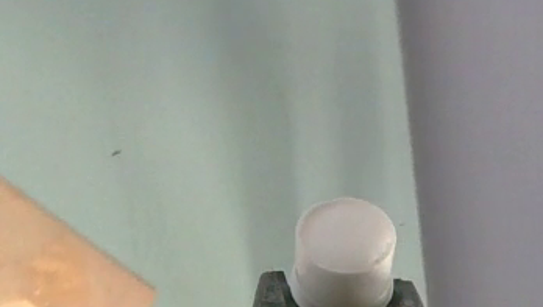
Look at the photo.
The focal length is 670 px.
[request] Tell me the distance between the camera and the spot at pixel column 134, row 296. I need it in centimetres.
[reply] 53.6 cm
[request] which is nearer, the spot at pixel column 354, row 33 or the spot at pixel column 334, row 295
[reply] The spot at pixel column 334, row 295
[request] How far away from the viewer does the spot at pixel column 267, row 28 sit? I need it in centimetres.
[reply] 72.0 cm
